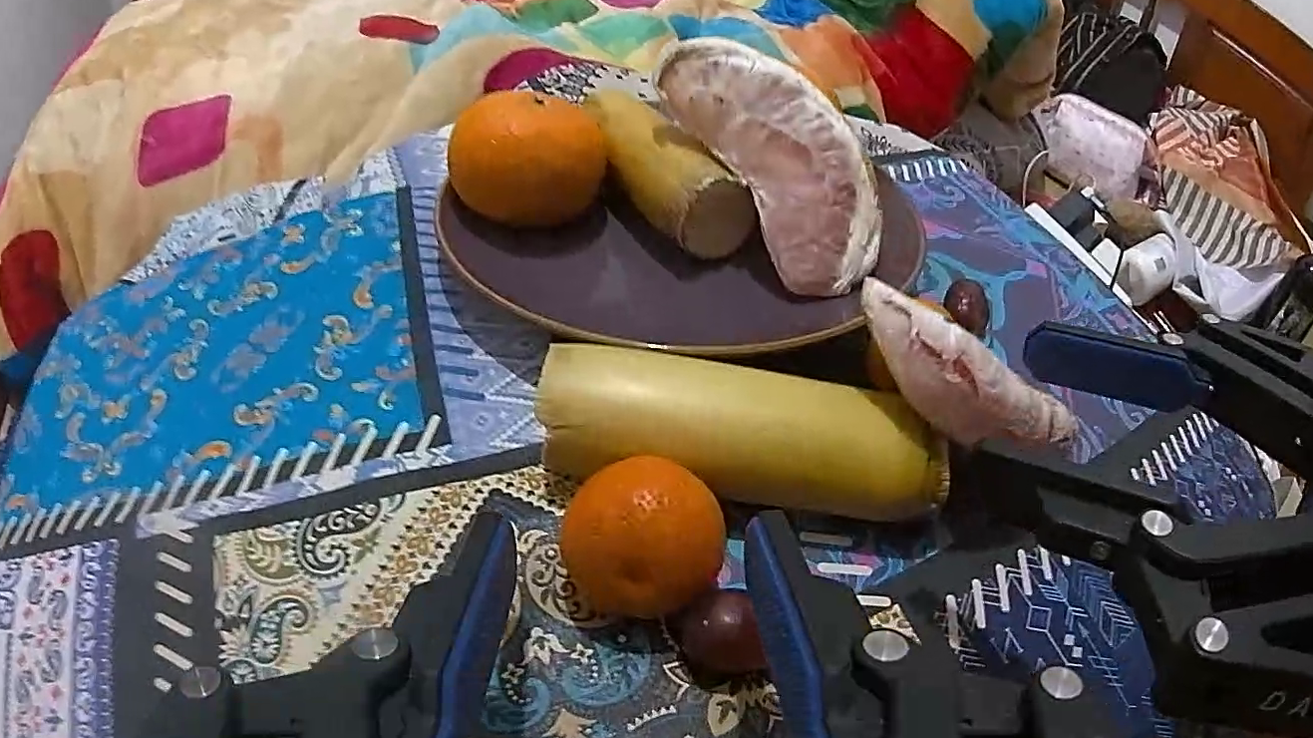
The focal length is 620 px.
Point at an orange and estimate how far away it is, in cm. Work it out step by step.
Position in the image: (642, 534)
Edges: (576, 582), (711, 492)
Size in the image = sqrt((711 - 576)^2 + (582 - 492)^2) = 162 px
Actual size: about 3.5 cm
Distance from the camera = focal length * actual size / size in the image = 620 * 3.5 / 162 = 13.4 cm
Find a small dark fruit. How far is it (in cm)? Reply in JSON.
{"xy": [724, 630], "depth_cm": 12.3}
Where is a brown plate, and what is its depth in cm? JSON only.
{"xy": [632, 299], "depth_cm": 21.1}
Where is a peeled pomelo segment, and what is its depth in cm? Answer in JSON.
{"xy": [782, 170], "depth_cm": 20.3}
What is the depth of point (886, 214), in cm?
23.7
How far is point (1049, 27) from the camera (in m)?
0.510
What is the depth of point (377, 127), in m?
0.412
